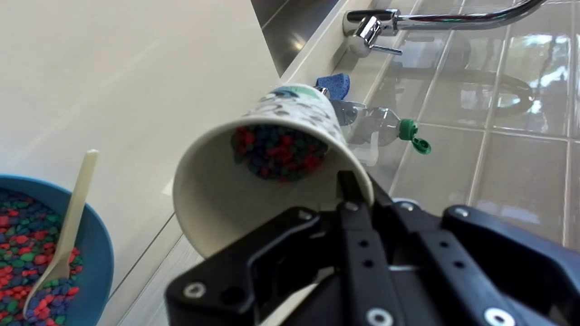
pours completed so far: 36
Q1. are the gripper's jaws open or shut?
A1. they're closed around the cup it's holding.

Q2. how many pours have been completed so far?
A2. 36 pours

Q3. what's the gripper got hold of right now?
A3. a patterned white cup

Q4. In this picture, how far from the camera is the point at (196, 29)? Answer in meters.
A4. 0.381 m

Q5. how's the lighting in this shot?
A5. it's lit well enough to see things clearly, with bright reflections on the tiles.

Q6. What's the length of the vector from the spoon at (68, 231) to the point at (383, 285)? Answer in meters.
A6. 0.243 m

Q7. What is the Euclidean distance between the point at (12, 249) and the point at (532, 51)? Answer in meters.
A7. 0.735 m

